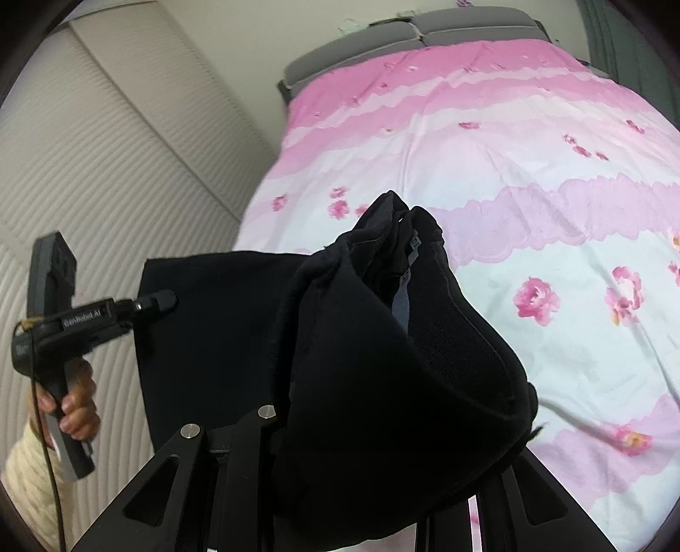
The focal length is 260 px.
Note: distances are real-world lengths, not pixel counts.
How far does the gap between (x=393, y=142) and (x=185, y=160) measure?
1114 mm

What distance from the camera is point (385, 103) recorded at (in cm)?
74.6

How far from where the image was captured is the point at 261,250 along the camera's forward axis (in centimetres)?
58.5

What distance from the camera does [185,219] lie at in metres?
1.047

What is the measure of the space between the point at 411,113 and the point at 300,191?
41.0 centimetres

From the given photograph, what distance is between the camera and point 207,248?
116.0 centimetres

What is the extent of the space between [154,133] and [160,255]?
65.3 cm

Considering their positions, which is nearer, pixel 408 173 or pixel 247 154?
pixel 408 173

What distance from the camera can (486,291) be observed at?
0.319 meters

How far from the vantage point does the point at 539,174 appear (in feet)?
1.123

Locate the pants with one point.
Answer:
(381, 360)

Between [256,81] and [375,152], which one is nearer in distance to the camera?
[375,152]

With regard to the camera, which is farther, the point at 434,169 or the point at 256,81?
the point at 256,81

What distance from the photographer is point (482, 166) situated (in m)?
0.407

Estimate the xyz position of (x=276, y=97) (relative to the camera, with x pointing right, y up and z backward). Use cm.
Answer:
(-51.9, 144.2, -151.1)

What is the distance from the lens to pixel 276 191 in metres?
0.721

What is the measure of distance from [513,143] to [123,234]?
48.96 inches

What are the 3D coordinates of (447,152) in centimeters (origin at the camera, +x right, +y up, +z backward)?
(20.9, 28.9, -45.9)
